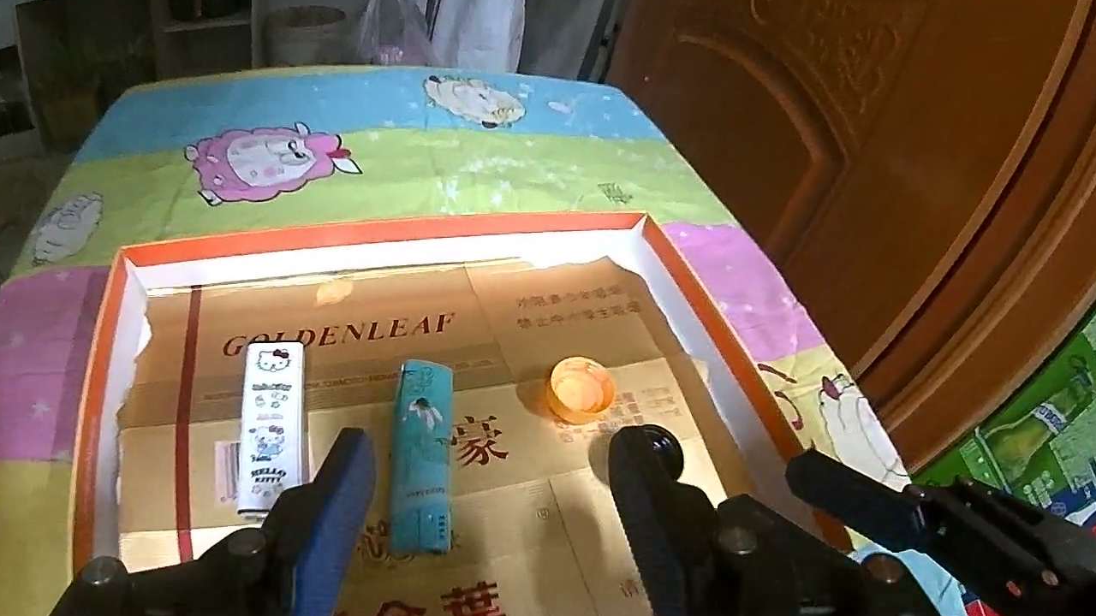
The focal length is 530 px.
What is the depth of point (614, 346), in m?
0.268
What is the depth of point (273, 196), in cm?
31.1
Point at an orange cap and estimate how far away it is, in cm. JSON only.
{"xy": [581, 388], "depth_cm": 23.3}
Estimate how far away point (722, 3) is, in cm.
69.9
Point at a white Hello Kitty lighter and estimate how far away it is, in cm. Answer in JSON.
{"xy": [273, 427], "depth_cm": 18.6}
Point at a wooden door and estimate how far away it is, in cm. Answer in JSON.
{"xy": [888, 3], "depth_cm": 40.6}
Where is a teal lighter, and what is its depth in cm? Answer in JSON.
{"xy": [421, 457], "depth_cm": 19.2}
